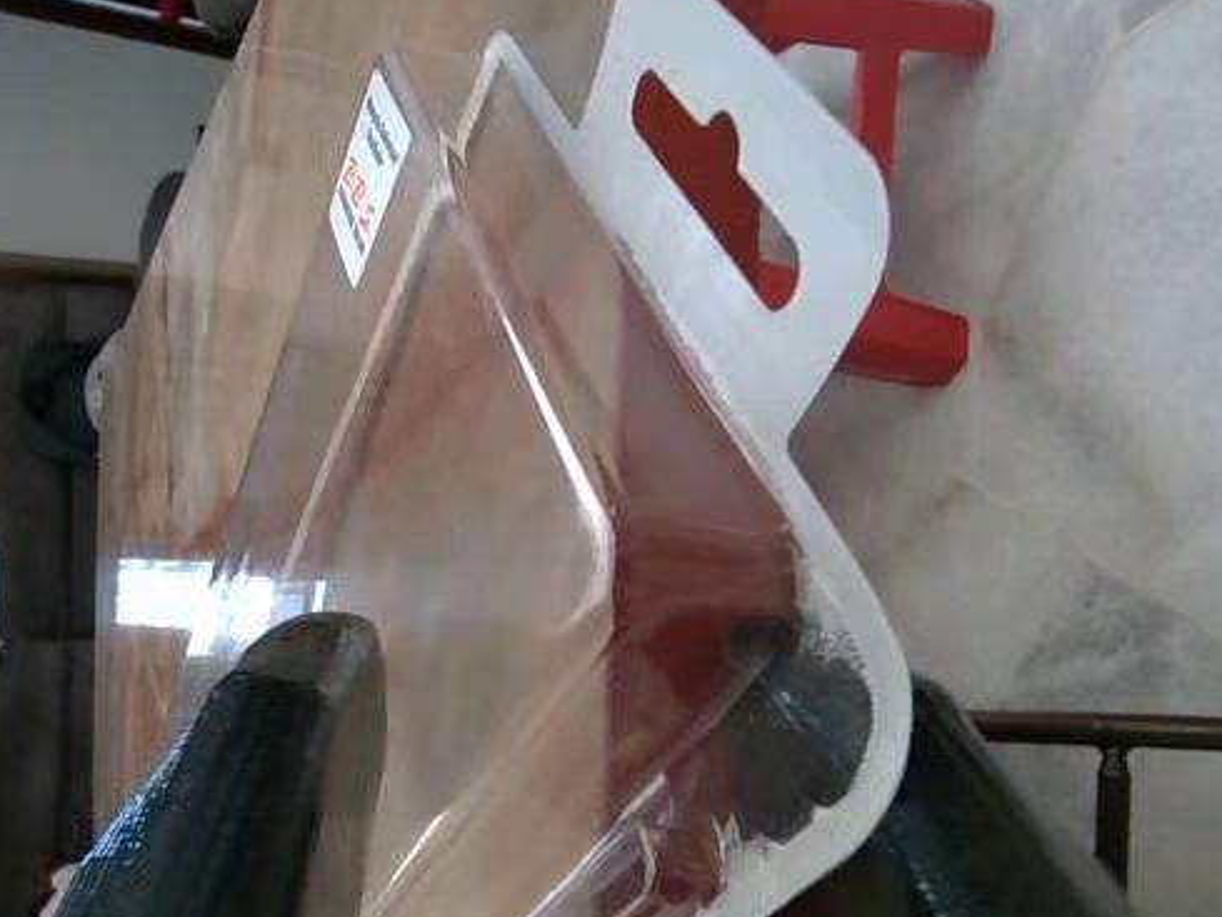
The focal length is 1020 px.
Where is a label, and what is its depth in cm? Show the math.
Location: (378, 146)
Edge pixels: (342, 258), (394, 98)
Apparent span = sqrt((394 - 342)^2 + (258 - 98)^2) = 168 px
True span: about 2.9 cm
Distance from the camera = focal length * true span / apparent span = 1020 * 2.9 / 168 = 17.6 cm
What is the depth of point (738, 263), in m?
0.098
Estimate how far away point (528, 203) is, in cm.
12.7
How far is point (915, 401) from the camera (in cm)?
97.1
